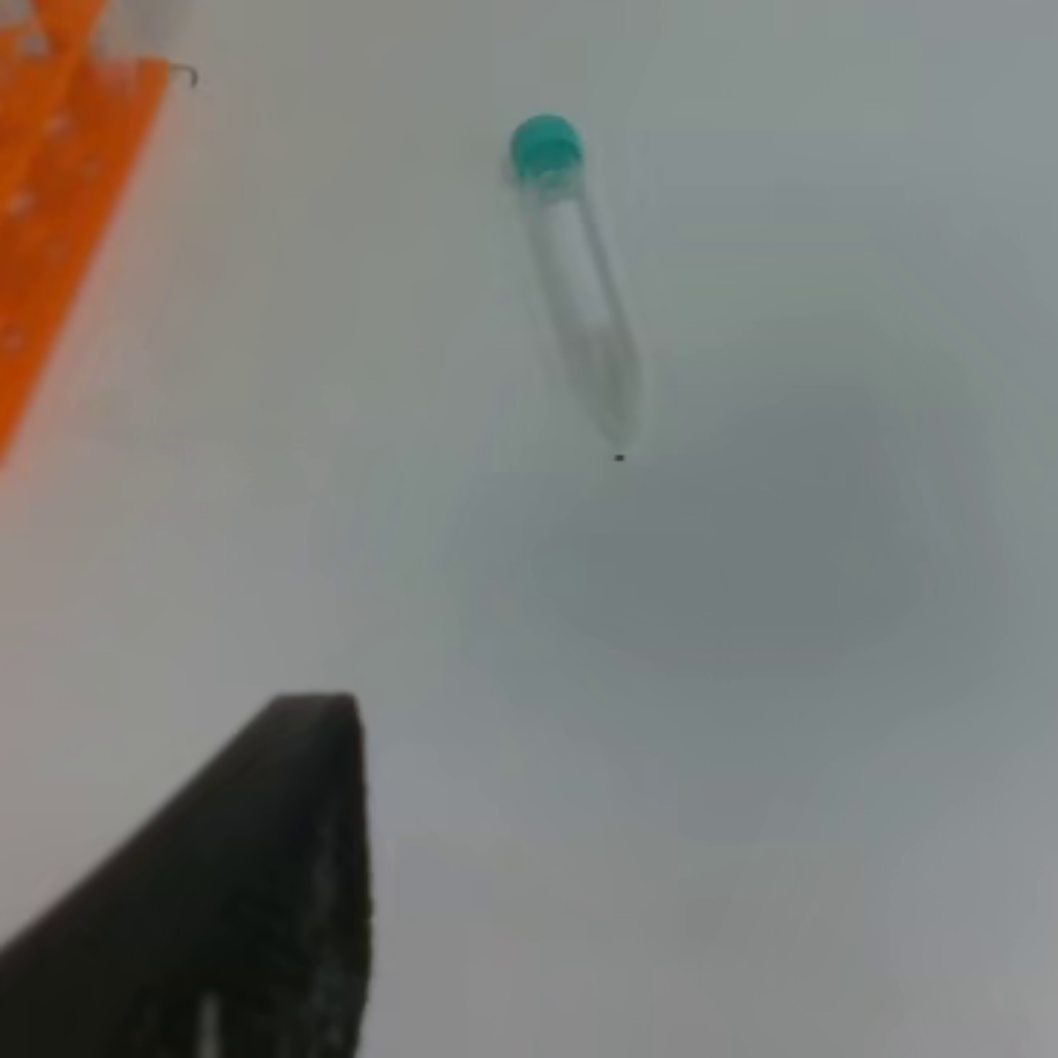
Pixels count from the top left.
The tube at 578,288 is at a depth of 20.0 inches.
To fit around the tube at 578,288, the fingers should spread 0.9 inches.
